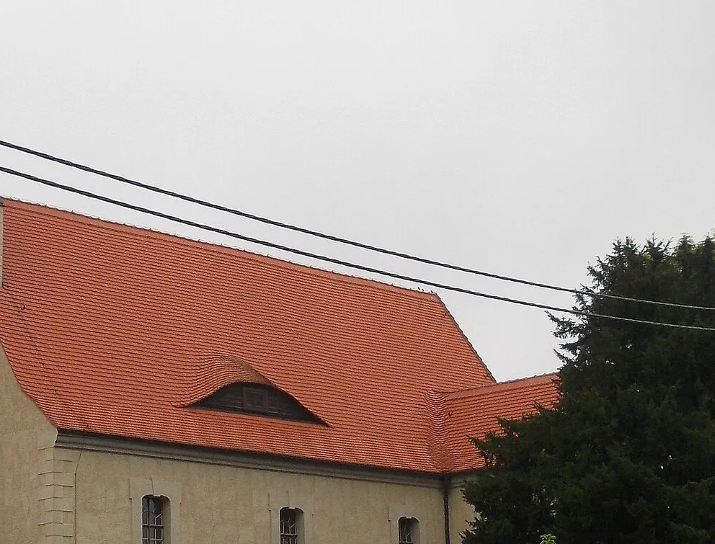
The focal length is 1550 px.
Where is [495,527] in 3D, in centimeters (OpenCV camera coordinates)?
(250, 466, 2848)

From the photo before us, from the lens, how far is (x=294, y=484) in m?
30.6

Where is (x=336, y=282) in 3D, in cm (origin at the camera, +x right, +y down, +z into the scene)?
(-53, 25, 3819)

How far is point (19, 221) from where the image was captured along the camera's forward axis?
100ft

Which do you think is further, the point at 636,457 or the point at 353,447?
the point at 353,447

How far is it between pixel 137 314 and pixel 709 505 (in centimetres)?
1184

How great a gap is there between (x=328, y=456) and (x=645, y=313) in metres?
7.05

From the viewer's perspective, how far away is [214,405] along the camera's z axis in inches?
1193

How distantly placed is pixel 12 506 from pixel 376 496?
8.89 m

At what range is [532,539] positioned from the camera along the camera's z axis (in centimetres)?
2858

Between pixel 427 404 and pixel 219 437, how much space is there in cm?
867

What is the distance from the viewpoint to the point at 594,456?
27354 mm

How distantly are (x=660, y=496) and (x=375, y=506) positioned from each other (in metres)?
7.72

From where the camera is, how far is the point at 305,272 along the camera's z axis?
123 ft

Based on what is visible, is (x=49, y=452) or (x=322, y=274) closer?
(x=49, y=452)

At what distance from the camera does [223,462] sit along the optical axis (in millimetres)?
29091

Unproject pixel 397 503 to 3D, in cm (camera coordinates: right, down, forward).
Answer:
(84, 492, 3307)

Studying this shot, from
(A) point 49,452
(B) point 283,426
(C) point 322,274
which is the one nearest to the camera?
(A) point 49,452

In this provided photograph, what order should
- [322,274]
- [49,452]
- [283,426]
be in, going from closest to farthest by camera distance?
1. [49,452]
2. [283,426]
3. [322,274]

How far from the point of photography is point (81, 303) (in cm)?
3011

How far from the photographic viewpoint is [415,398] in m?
36.7

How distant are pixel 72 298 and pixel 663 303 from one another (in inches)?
455
